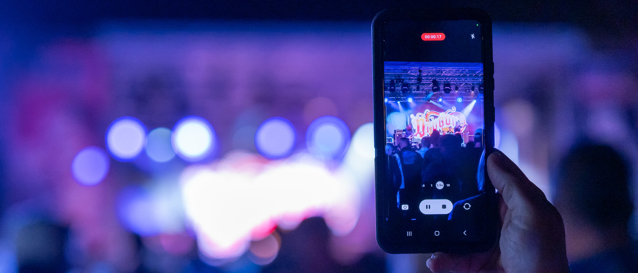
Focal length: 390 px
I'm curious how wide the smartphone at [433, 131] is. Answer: Approximately 80 millimeters
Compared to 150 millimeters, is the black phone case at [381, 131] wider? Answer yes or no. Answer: No
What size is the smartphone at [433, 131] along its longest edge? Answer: Approximately 165 millimeters
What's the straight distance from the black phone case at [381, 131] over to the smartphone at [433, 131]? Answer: Approximately 36 millimeters
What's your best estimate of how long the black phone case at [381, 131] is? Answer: Approximately 164 millimeters
